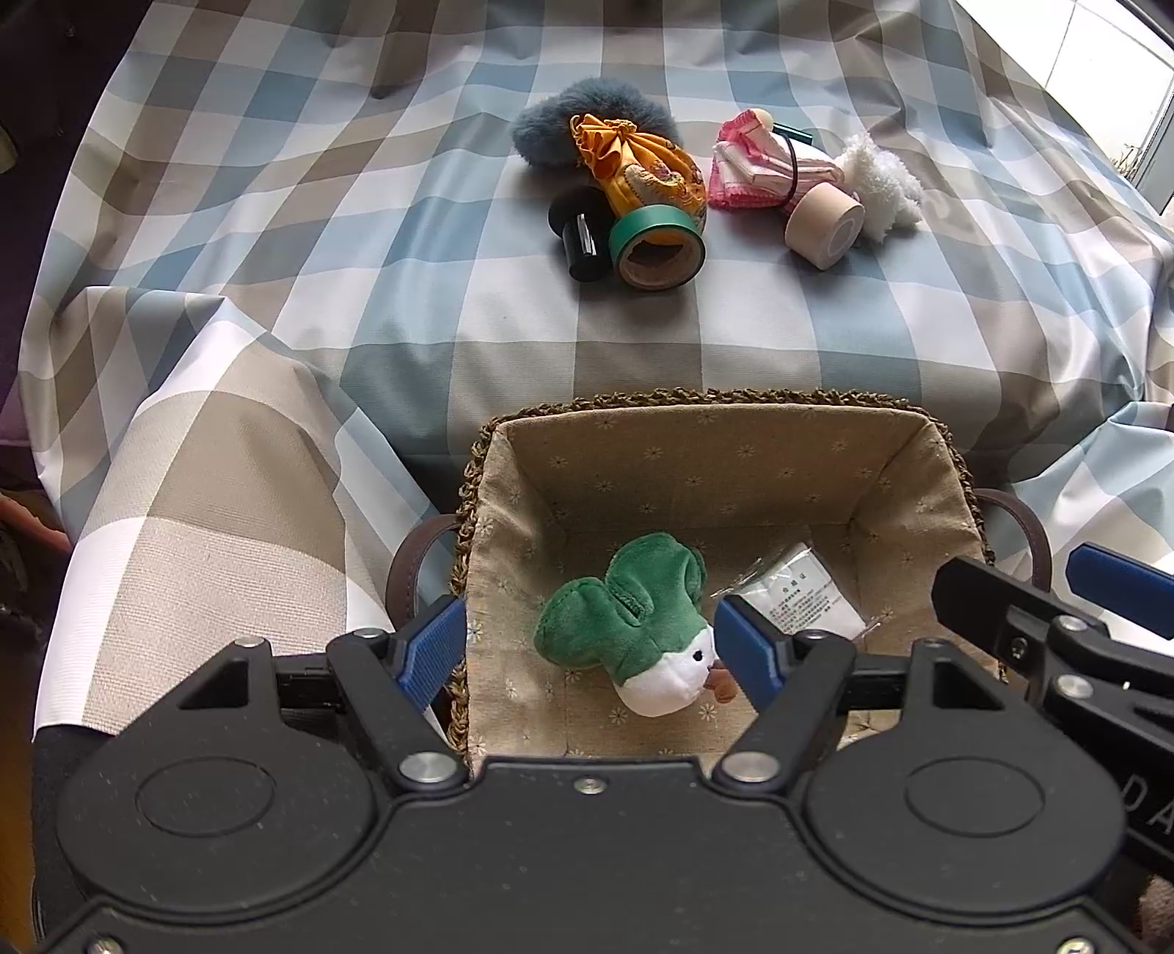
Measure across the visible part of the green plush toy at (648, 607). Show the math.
True span ~ 6.9 cm
Edges: (609, 674), (685, 546)
Span in pixels = sqrt((685 - 609)**2 + (674 - 546)**2) = 149 px
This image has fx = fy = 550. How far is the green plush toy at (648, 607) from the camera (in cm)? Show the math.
Depth = focal length * true span / span in pixels = 550 * 6.9 / 149 = 25.5 cm
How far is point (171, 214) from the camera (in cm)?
36.2
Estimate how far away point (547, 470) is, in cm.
26.5
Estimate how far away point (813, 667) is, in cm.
8.4
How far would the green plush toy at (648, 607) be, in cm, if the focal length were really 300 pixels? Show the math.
Depth = focal length * true span / span in pixels = 300 * 6.9 / 149 = 13.9 cm
